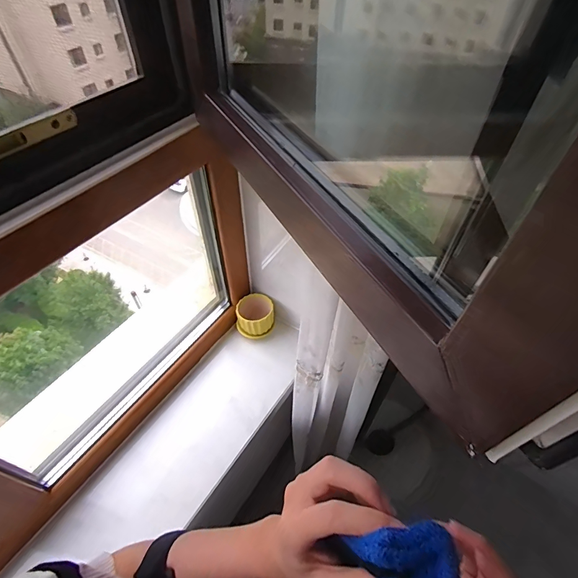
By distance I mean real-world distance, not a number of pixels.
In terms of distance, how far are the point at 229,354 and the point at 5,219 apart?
0.560 meters

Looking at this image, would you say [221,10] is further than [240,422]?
No

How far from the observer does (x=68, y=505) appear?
2.101ft

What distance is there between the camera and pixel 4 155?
1.291 ft

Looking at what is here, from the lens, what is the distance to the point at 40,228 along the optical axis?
0.392m

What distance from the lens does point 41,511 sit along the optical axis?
23.83 inches

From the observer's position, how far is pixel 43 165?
42.1 centimetres

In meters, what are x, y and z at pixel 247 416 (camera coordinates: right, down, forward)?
(-0.087, 0.269, 0.758)

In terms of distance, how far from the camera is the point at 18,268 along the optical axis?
0.392m

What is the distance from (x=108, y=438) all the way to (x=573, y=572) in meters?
1.434

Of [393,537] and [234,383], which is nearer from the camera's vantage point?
[393,537]

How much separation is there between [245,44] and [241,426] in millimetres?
656

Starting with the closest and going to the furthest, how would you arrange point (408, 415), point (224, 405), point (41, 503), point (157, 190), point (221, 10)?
point (221, 10)
point (157, 190)
point (41, 503)
point (224, 405)
point (408, 415)

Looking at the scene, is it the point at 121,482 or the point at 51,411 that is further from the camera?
the point at 51,411

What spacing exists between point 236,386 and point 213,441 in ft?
0.423

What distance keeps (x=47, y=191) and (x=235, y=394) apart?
21.53 inches

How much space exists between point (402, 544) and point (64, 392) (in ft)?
2.896

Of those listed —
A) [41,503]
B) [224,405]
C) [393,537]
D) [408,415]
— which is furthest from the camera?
[408,415]

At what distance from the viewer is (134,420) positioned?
2.343ft

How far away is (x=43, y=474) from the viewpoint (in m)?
0.620

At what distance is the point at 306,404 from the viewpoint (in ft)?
2.388

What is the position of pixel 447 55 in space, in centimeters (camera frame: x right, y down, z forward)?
(13.1, -19.3, 29.7)

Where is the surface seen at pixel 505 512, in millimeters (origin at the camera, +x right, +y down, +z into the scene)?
(809, 837, 1346)
